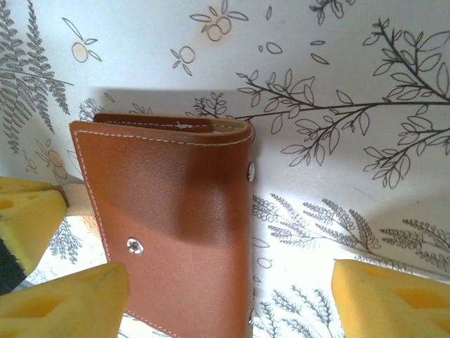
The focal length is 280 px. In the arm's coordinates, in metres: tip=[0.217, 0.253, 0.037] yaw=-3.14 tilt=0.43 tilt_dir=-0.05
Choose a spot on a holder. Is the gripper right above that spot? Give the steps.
Holder: at (172, 225)
Spot straight below the gripper: (242, 252)
Gap right in the image: about -0.026 m
Gap up in the image: about 0.009 m
Image right, in the arm's axes = (cos(yaw), sin(yaw)) = (cos(-3.14), sin(-3.14)) = (-1.000, -0.002)
Image up, in the arm's axes = (-sin(yaw), cos(yaw)) = (0.002, -1.000)
Move = gap right * image right + gap up * image up = -0.026 * (-1.000, -0.002) + 0.009 * (0.002, -1.000) = (0.026, -0.009) m
New position = tip + move = (0.217, 0.253) + (0.026, -0.009) = (0.243, 0.244) m
Length of the move = sqrt(0.026^2 + (-0.009)^2) = 0.028 m
Lined up (within 0.02 m)? 0.028 >= 0.02, so no
